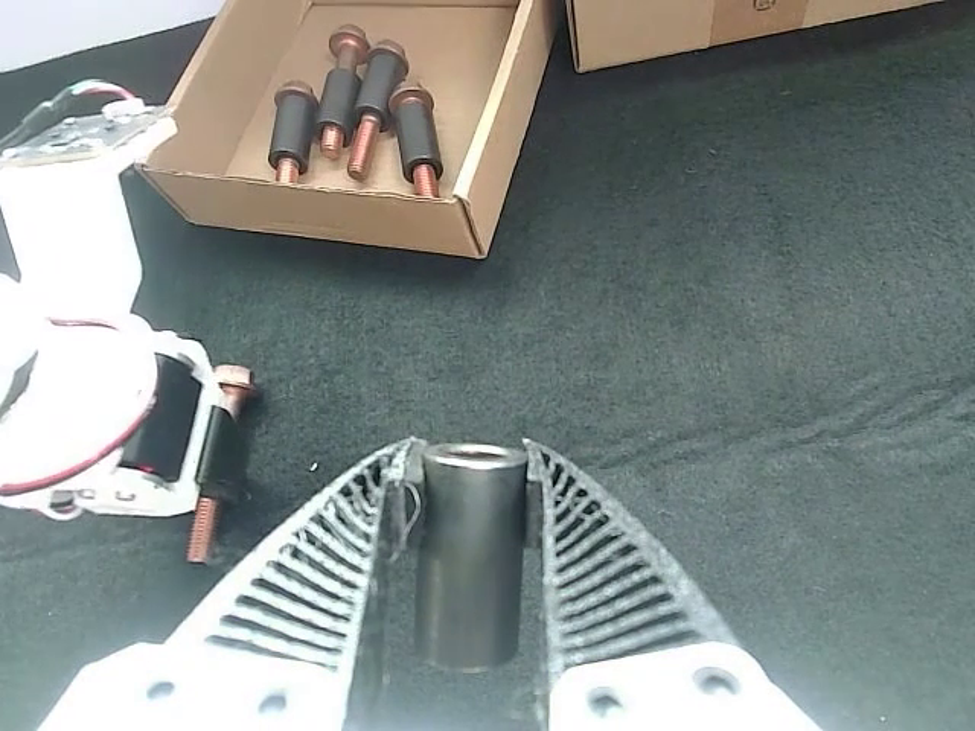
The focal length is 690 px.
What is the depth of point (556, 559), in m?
0.102
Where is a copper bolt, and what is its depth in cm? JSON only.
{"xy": [235, 379], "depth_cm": 28.1}
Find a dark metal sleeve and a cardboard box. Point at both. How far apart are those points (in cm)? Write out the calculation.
Dark metal sleeve: pixel (473, 547), depth ≈ 12.2 cm
Cardboard box: pixel (479, 52), depth ≈ 35.2 cm
Offset across the image ≈ 18.8 cm
Depth offset = 35.2 − 12.2 = 23.0 cm
Straight-line distance = √(offset across the image² + depth offset²) = √(18.8² + 23.0²) = 29.7 cm
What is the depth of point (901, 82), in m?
0.295
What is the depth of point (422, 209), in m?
0.269
